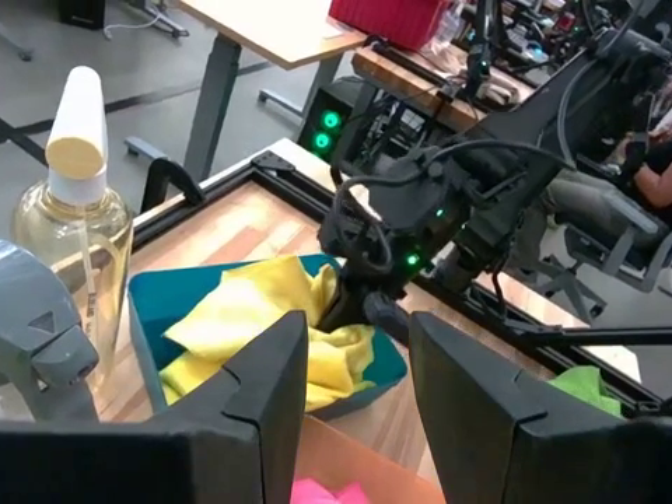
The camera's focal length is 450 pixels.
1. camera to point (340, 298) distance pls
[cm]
I'd estimate 47.4 cm.
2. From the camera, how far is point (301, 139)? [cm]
I'd estimate 257.1 cm.
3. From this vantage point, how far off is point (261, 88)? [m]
3.289 m.
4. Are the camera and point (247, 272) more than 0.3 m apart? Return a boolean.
True
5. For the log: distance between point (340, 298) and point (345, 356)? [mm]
Close to 71 mm.
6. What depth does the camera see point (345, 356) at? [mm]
The depth is 422 mm.
